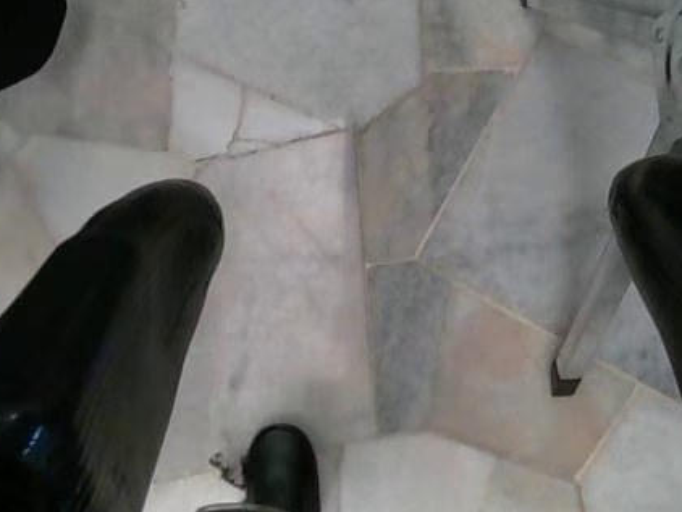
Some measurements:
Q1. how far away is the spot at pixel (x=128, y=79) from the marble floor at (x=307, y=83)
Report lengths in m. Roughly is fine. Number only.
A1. 0.20

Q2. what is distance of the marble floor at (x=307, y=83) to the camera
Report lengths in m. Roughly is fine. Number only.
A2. 0.70

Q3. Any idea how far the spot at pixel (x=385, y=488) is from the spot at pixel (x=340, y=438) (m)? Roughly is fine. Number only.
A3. 0.06

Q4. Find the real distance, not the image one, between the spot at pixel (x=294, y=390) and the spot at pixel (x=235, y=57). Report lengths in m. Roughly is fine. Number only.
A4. 0.36

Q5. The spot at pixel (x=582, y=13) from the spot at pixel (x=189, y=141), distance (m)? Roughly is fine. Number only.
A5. 0.45

